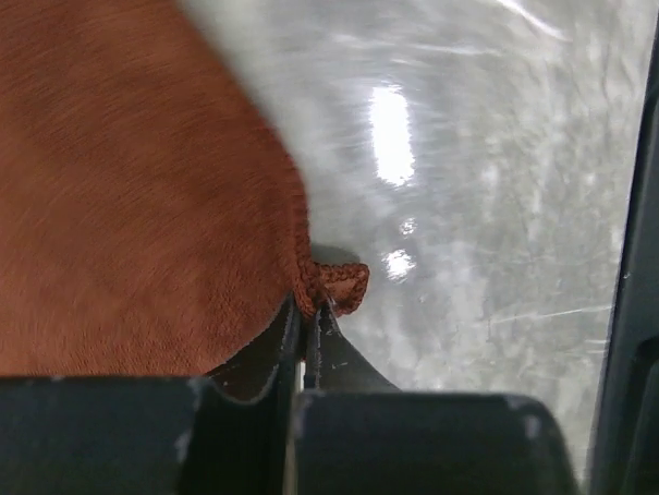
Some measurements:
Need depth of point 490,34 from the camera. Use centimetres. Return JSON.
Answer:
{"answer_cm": 13.0}
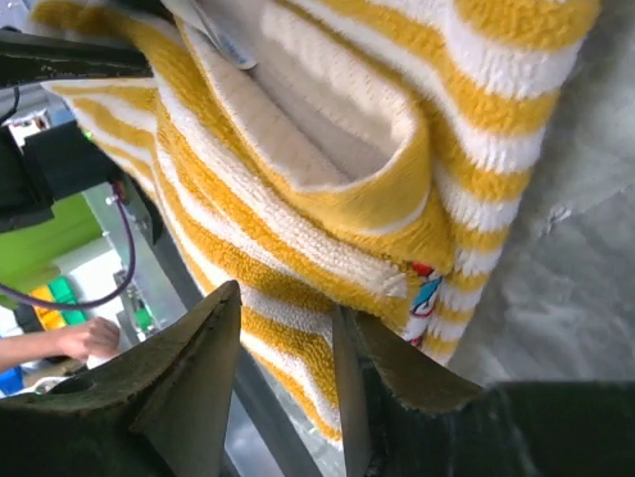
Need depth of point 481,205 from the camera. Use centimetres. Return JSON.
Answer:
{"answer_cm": 10.2}
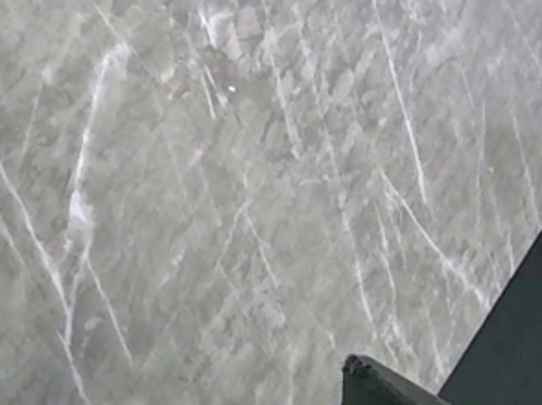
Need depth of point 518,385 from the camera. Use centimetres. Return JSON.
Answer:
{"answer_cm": 56.4}
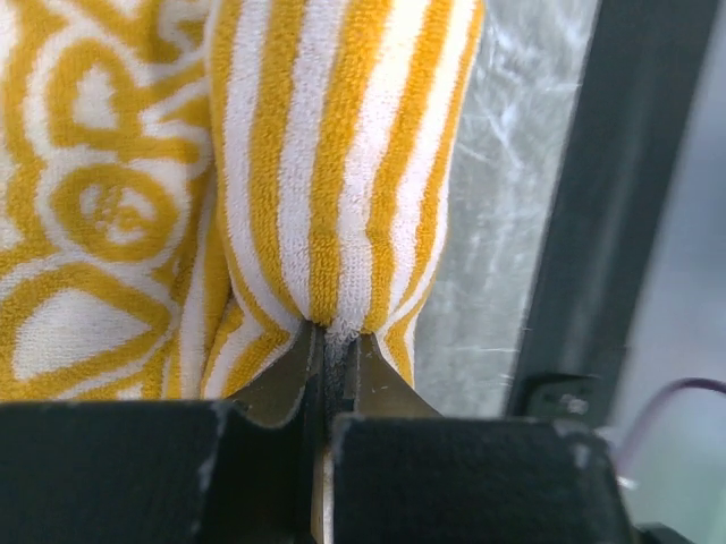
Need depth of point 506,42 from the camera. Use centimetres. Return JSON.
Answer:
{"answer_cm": 21.0}
